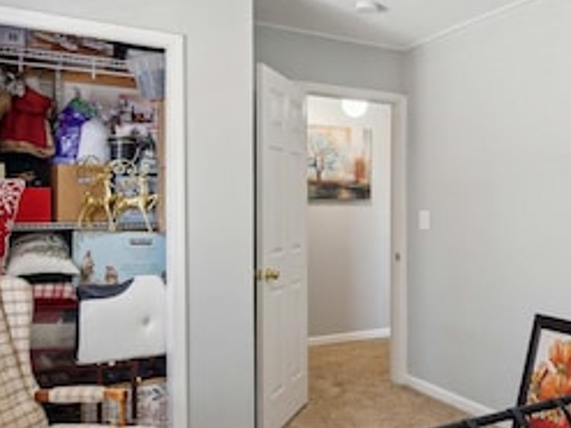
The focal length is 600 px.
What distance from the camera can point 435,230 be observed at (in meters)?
4.02

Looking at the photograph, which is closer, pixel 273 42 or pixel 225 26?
pixel 225 26

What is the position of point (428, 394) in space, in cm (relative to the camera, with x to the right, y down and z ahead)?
(103, 126, 402)

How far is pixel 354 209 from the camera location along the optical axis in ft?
19.3

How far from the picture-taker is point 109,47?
3165mm

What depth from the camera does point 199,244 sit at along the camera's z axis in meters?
3.02

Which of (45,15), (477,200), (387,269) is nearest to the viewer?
(45,15)

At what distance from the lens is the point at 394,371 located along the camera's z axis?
14.4 feet

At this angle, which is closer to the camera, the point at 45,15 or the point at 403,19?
the point at 45,15

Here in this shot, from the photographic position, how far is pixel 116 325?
9.82 feet

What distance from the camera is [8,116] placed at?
9.96 ft

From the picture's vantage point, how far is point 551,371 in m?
2.93

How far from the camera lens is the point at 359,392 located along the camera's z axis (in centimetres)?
423

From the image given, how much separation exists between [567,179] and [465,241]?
0.91m

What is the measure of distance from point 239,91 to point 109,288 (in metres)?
1.13

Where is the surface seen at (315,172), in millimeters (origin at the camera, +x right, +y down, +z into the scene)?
(344, -393, 5704)

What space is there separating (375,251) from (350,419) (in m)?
2.49

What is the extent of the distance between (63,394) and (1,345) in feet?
1.00

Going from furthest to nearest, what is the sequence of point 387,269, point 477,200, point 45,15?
point 387,269
point 477,200
point 45,15

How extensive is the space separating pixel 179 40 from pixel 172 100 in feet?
0.93

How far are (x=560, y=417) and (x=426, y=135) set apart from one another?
208cm

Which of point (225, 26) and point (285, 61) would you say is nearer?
point (225, 26)

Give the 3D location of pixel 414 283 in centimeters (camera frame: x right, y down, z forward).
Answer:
(98, 51, 424)
